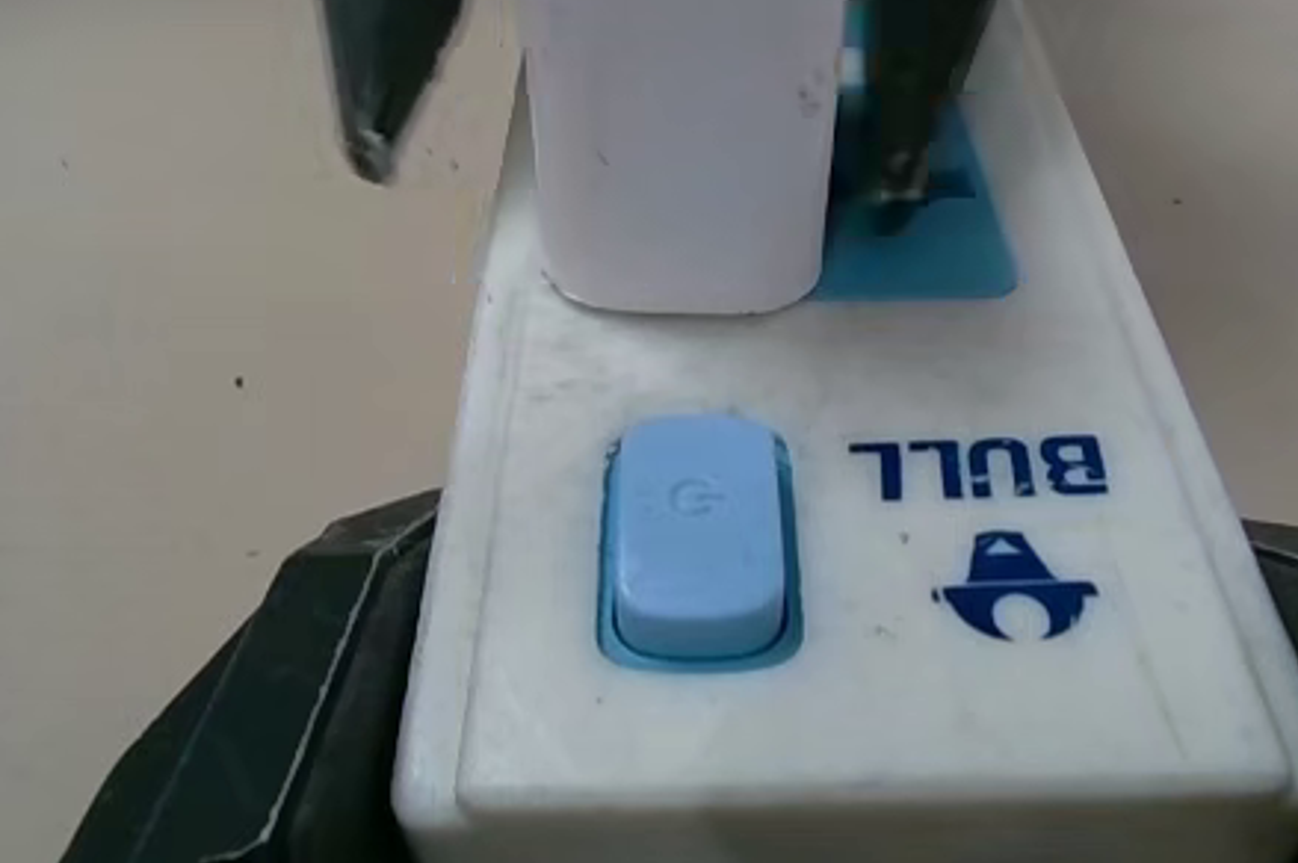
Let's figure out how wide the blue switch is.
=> 0.5 inches.
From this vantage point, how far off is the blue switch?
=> 2.9 inches.
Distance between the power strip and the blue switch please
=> 0.5 inches.
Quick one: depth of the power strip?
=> 2.9 inches.
